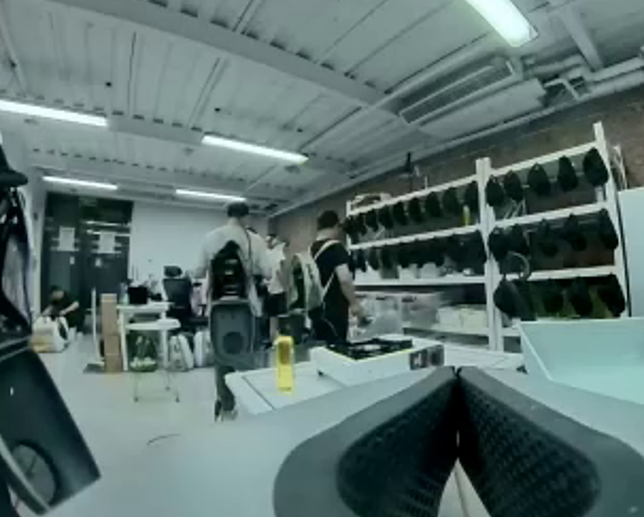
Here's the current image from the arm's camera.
The surface at <236, 194>: more than 4 m from the lens or not?
Answer: yes
what is distance of the surface at <283, 9> to the camera
Roughly is fine.
Answer: 2.2 m
Tell me which of the surface at <383, 169> and the surface at <487, 203> is more distant from the lens.
Answer: the surface at <383, 169>
In this image, which is closer: the surface at <562, 175> or the surface at <239, 111>?
Answer: the surface at <562, 175>
Guess how far the surface at <619, 205> is from the lens. Roughly is fine.
Answer: 1.5 m
